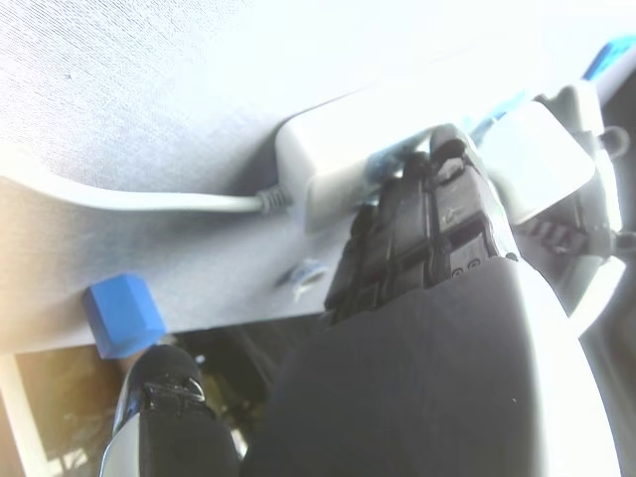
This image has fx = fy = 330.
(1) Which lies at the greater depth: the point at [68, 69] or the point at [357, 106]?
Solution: the point at [357, 106]
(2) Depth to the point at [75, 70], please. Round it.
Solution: 9 cm
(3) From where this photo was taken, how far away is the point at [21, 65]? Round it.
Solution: 8 cm
